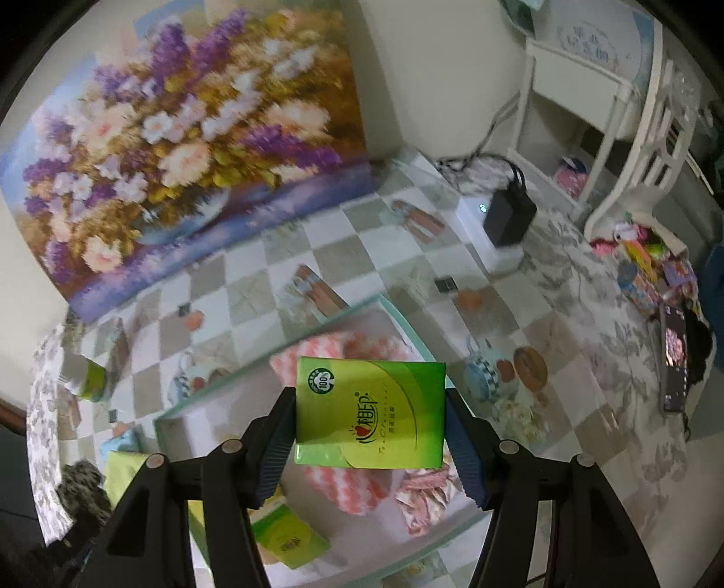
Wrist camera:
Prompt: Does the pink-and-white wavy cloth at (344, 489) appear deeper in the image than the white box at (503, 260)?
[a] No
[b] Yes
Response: [a]

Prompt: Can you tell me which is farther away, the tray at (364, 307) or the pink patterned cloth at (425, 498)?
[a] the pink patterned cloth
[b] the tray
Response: [b]

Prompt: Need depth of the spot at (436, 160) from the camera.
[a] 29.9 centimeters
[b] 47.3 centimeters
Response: [b]

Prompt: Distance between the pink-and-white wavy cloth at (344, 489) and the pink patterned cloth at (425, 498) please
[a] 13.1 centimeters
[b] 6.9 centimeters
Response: [b]

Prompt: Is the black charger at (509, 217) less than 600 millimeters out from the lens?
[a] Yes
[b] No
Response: [a]

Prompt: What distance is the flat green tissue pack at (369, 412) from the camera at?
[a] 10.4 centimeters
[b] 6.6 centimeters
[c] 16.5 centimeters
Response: [a]

